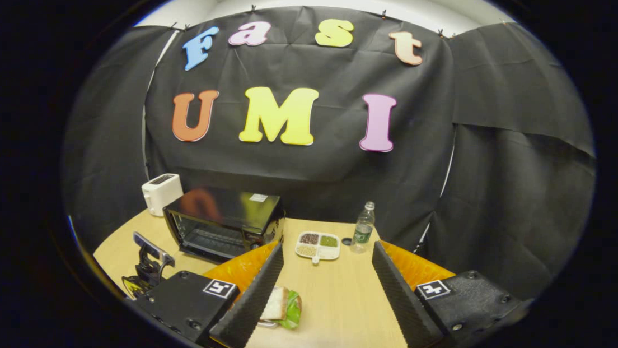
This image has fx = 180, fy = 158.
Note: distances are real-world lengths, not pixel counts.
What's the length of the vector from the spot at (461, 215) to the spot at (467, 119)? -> The vector from the spot at (461, 215) to the spot at (467, 119) has a length of 0.524 m.
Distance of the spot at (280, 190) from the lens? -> The spot at (280, 190) has a depth from the camera of 0.815 m.
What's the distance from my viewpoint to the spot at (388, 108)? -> The scene depth at the spot at (388, 108) is 0.699 m.
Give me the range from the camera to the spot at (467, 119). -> The depth of the spot at (467, 119) is 0.556 m.
